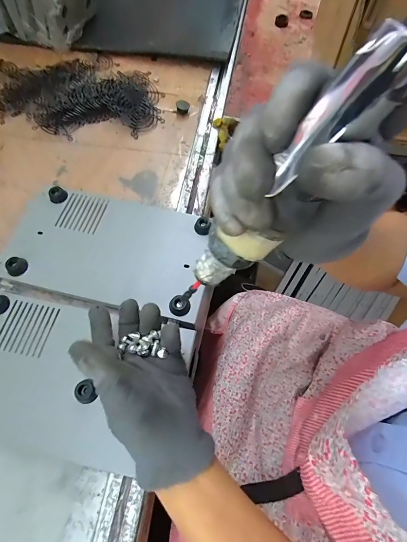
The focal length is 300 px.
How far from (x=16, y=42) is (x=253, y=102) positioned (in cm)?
48.3

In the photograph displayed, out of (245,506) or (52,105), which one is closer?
(245,506)

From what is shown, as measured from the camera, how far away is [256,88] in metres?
0.585

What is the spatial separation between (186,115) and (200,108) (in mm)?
30

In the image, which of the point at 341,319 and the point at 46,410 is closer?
the point at 46,410

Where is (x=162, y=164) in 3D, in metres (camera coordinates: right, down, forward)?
(-0.067, -0.176, 0.500)

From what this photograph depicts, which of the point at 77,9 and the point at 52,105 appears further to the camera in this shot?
the point at 77,9

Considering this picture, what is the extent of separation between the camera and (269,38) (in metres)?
0.645

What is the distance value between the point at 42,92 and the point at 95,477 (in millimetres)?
603

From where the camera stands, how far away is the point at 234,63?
589mm

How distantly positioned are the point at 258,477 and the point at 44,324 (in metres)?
0.352

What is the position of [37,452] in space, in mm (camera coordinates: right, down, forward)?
(-169, 185, 310)

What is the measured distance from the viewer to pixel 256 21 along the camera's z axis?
2.176ft

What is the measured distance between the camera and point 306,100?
0.133 m

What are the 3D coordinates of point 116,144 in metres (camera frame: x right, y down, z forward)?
(-0.145, -0.211, 0.509)

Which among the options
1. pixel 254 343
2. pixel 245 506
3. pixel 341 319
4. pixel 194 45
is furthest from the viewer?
pixel 194 45

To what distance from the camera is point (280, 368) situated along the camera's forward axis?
0.464 metres

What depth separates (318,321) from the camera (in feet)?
1.759

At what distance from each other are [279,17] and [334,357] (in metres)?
0.717

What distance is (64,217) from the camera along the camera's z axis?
0.422 meters

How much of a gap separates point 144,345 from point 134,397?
0.060 metres

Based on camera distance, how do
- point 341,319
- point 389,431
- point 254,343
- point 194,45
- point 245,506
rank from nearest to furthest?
point 389,431
point 245,506
point 254,343
point 341,319
point 194,45

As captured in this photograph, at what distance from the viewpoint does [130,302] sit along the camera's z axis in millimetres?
311
